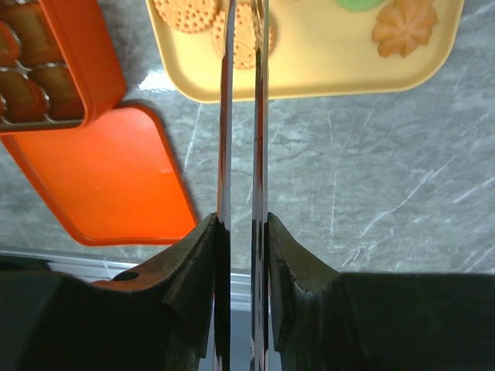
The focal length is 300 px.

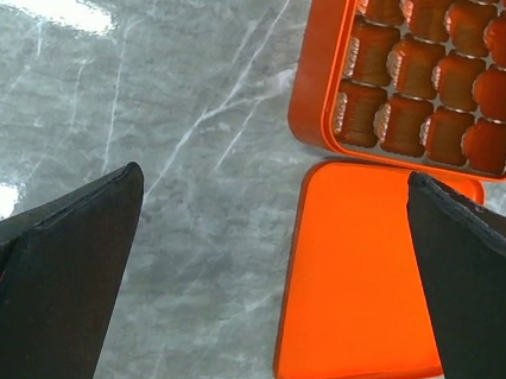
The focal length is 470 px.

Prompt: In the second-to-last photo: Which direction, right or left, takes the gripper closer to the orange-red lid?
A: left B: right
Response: A

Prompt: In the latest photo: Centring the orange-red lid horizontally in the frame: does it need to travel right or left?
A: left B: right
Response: A

